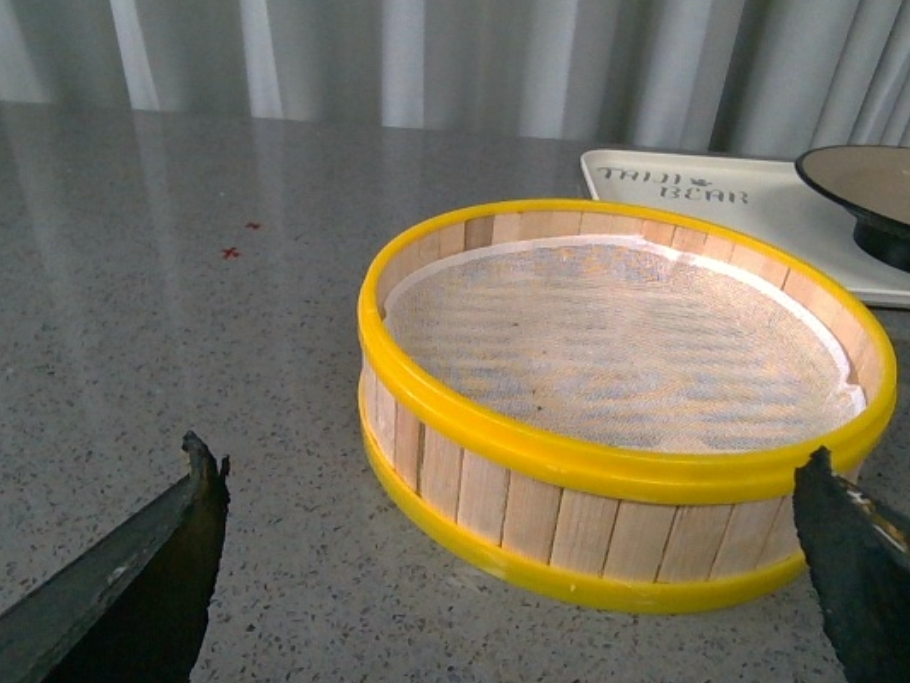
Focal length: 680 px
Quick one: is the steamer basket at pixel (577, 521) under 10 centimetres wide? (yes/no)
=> no
